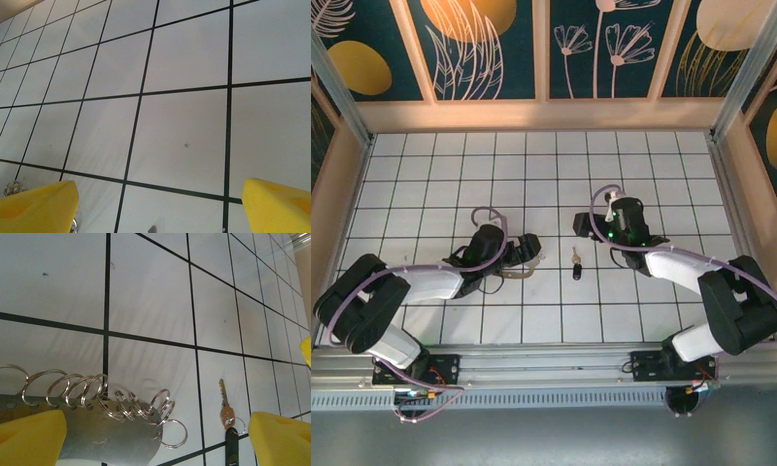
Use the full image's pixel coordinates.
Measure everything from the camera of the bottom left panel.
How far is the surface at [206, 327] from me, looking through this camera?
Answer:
218 mm
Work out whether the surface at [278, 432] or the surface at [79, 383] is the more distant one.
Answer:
the surface at [79, 383]
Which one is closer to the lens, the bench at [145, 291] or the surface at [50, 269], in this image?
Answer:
the surface at [50, 269]
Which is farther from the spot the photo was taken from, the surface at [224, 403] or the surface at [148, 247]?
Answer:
the surface at [224, 403]
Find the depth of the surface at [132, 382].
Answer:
145 mm
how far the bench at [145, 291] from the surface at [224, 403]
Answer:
147 mm
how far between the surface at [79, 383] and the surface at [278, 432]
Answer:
106 mm
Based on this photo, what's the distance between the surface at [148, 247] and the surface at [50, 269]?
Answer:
97 mm
